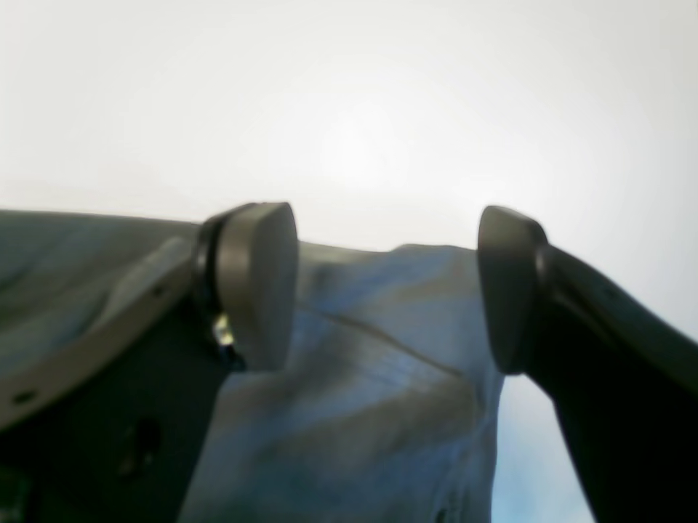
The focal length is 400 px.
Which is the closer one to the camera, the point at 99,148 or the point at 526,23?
the point at 99,148

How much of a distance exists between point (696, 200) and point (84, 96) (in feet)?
1.700

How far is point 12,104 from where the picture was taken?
0.163 meters

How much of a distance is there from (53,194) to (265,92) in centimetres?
10.4

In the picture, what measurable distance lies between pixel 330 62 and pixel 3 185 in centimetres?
15.9

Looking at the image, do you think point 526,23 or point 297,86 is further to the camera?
point 526,23

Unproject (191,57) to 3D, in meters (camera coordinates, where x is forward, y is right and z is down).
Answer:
(0.193, -0.074, -0.097)

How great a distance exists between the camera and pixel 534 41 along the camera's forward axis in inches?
11.82

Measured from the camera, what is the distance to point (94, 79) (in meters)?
0.176

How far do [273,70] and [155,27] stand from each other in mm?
55

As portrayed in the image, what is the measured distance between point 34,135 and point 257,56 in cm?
10.3

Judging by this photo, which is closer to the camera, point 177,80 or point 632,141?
point 177,80

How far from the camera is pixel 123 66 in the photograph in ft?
0.595

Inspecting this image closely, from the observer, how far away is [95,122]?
0.174m

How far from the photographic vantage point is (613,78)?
1.136 ft

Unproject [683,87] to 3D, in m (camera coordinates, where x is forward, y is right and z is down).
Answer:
(0.404, 0.364, -0.189)

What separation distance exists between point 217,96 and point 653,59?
43.6 cm

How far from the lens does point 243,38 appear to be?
20.4cm

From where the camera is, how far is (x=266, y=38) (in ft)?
0.684

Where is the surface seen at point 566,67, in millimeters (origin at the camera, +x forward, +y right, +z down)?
(315, 179, -160)

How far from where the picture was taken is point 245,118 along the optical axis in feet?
0.659
